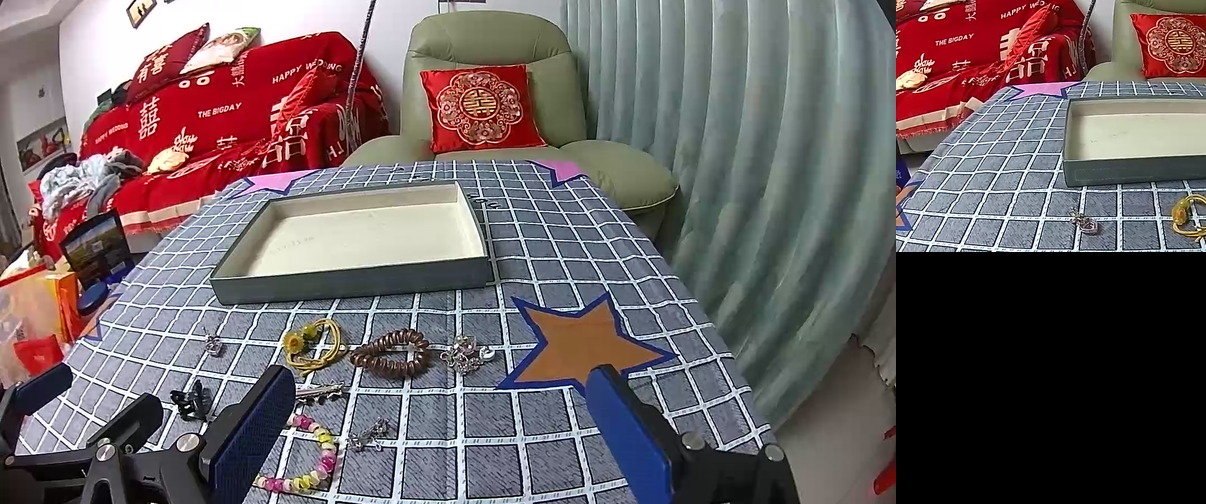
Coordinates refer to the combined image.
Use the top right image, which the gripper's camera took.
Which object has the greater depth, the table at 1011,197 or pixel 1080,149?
My answer is pixel 1080,149.
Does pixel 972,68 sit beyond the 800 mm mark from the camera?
Yes.
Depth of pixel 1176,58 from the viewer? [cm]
109.1 cm.
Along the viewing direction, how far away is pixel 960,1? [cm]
Somewhere near 167.3 cm.
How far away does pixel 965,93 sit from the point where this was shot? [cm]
122.2 cm or so.
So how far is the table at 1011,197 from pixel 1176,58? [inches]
roughly 41.8 in
